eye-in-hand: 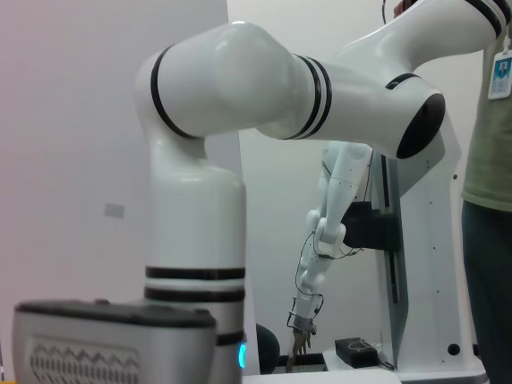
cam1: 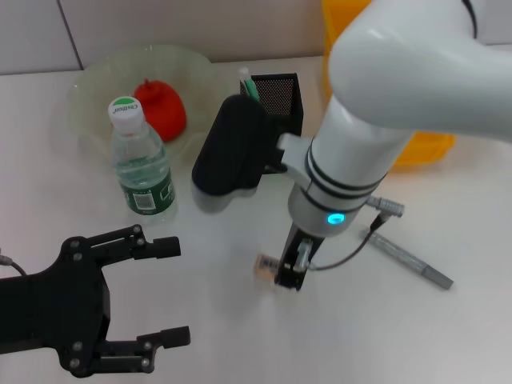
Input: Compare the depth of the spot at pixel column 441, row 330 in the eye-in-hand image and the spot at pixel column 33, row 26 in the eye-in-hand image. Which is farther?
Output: The spot at pixel column 441, row 330 in the eye-in-hand image
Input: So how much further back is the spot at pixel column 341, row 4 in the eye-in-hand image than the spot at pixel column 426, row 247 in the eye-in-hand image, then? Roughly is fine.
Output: 0.6 meters
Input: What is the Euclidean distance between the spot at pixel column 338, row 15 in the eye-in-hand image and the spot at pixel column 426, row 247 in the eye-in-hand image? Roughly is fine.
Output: 1.2 meters
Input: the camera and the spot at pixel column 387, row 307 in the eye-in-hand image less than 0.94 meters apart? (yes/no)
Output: No
